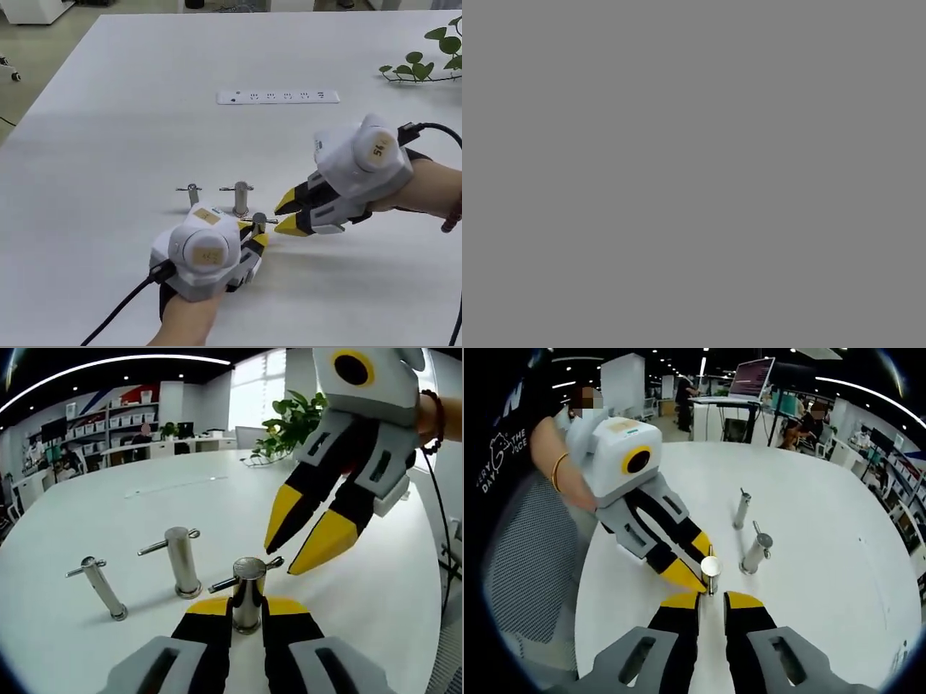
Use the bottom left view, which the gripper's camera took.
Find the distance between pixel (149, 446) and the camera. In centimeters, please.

252.1

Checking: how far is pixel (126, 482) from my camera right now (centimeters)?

49.6

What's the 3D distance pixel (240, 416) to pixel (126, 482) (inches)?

158.6

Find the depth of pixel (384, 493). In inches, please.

2.9

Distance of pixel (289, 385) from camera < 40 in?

No.

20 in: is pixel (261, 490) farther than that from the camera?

No.

